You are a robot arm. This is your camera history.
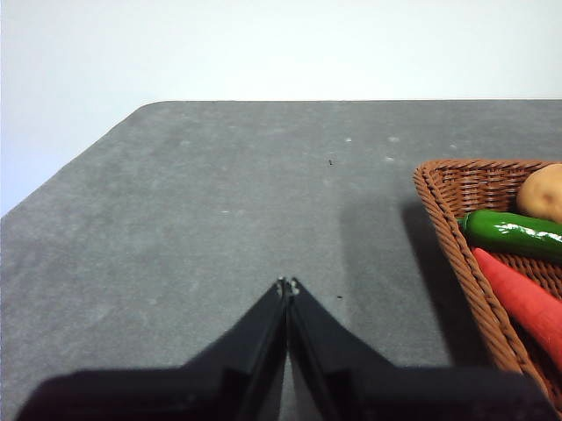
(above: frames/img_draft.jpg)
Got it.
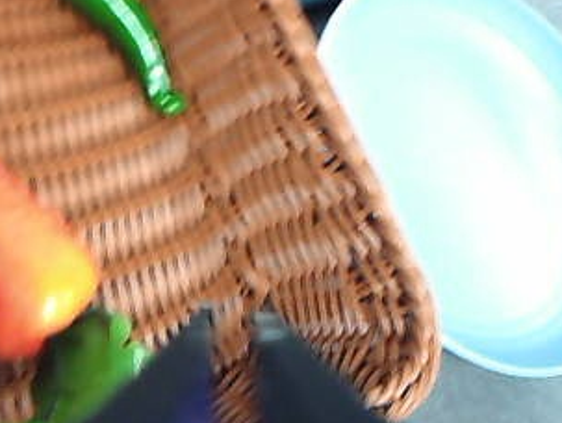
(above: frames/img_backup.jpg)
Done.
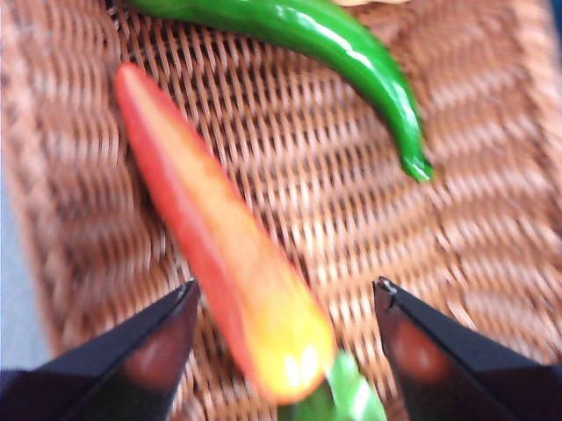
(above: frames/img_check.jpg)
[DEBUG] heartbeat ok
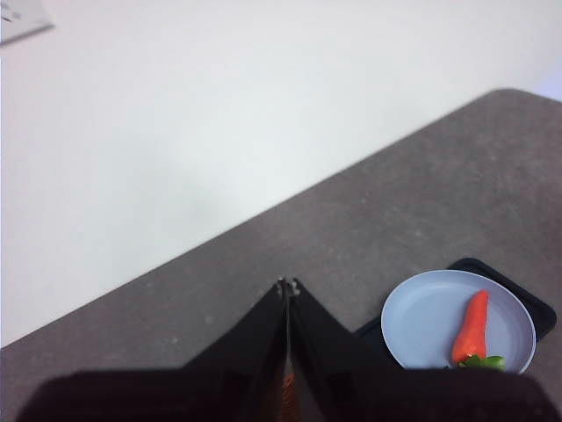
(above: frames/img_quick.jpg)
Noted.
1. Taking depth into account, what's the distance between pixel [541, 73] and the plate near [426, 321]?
93.3 cm
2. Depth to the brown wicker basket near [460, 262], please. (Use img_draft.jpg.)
24.2 cm
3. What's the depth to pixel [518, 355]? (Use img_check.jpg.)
6.7 cm
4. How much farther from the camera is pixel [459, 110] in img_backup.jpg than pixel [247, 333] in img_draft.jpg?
33.2 cm
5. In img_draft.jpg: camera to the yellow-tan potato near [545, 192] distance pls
32.2 cm
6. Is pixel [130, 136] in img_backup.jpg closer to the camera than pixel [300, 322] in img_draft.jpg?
no
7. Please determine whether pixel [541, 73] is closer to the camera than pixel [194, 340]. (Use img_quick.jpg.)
no
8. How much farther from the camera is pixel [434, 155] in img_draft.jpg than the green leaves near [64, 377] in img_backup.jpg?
29.1 cm
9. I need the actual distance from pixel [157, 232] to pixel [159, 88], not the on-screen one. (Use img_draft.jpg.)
45.4 cm
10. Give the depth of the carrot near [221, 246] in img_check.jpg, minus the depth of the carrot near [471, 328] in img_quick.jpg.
-39.6 cm
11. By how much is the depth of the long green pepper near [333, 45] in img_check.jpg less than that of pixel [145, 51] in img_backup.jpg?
13.5 cm
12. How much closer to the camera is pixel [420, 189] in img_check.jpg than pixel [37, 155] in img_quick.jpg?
41.8 cm
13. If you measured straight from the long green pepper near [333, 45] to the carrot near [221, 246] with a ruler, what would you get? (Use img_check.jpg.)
10.2 cm
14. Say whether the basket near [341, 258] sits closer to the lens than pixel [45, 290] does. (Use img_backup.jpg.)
no
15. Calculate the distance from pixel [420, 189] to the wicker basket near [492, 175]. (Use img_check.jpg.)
3.5 cm
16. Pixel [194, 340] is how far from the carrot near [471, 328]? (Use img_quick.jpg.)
43.3 cm
